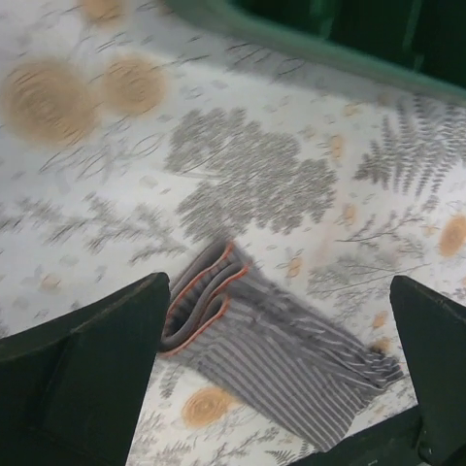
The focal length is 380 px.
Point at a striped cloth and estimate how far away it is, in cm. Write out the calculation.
Location: (252, 339)
Edges: (239, 398), (307, 304)
Size in the image = √((307 − 239)² + (398 − 304)²) = 116 px
Actual size ≈ 9.7 cm
Depth = focal length × actual size / size in the image = 380 × 9.7 / 116 = 31.8 cm
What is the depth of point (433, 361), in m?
0.11
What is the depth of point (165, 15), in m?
0.19
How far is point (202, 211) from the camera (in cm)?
24.2
